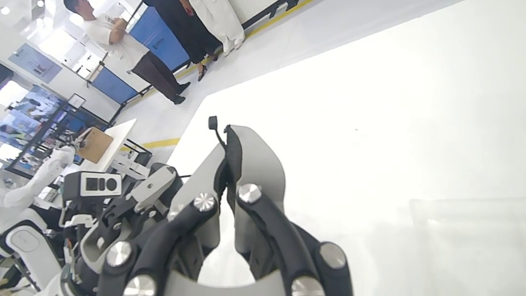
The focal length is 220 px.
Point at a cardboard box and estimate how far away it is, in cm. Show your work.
Pixel: (94, 139)
Opposite edges: (82, 157), (100, 131)
Span in pixels = sqrt((100 - 82)^2 + (157 - 131)^2) = 32 px
True span ≈ 22.0 cm
Distance = focal length * true span / span in pixels = 220 * 22.0 / 32 = 151.2 cm
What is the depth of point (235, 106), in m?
0.61
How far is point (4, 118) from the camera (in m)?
3.45
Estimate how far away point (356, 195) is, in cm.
28.2
